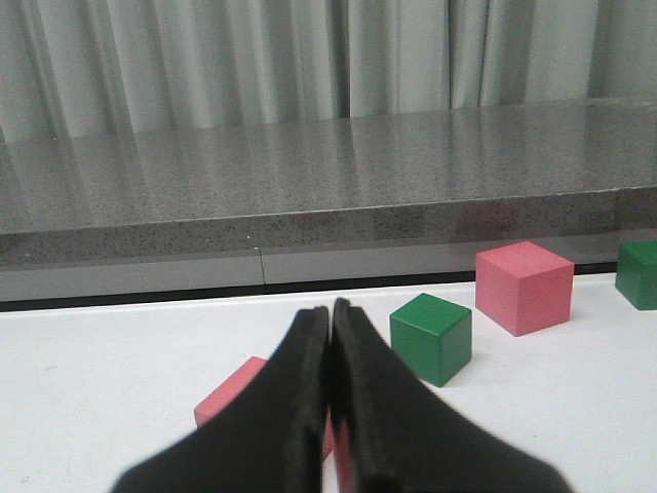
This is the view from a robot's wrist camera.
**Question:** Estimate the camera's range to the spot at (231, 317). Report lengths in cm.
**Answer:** Somewhere near 53.4 centimeters.

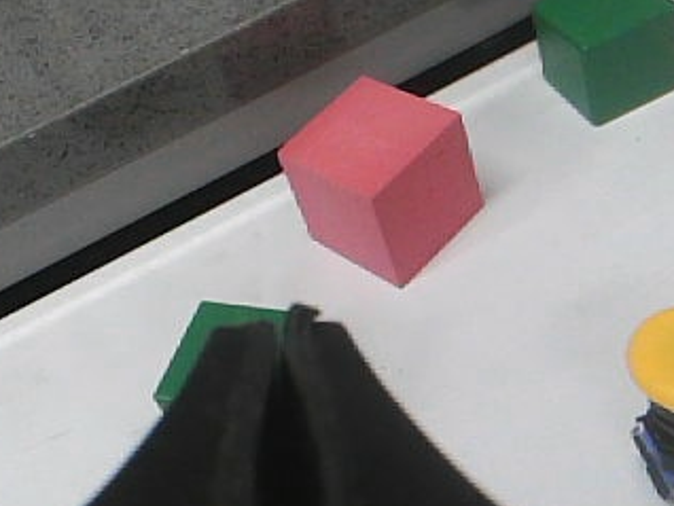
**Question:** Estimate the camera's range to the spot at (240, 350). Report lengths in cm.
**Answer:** Somewhere near 11.3 centimeters.

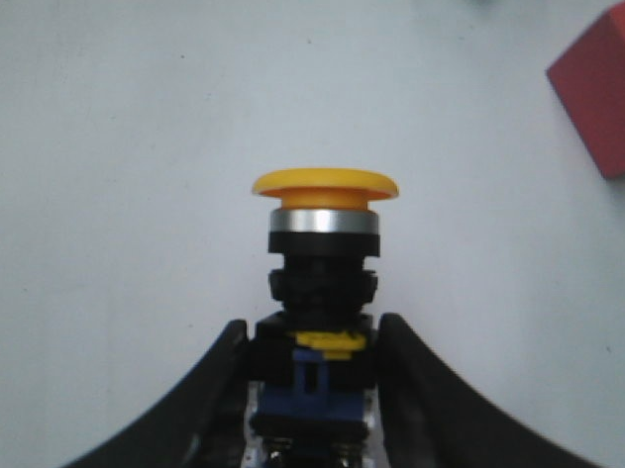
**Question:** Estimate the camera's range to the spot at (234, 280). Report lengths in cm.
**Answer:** Somewhere near 24.4 centimeters.

